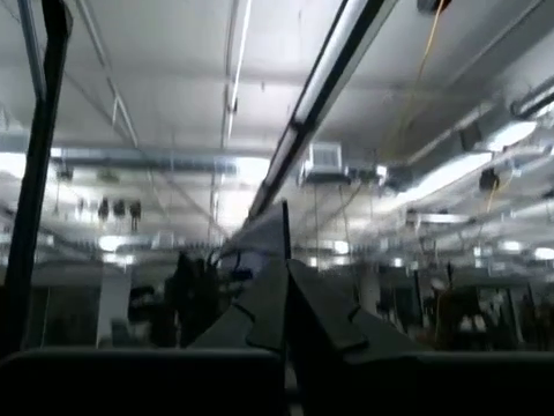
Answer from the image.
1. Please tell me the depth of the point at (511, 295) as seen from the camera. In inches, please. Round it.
201in, roughly.
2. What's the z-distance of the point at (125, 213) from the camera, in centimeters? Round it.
The depth is 444cm.
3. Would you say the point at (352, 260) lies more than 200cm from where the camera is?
Yep.
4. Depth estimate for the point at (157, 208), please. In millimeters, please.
Estimated at 4542mm.
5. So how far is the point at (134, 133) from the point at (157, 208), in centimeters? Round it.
They're about 138cm apart.
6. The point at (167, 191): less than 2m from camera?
Nope.
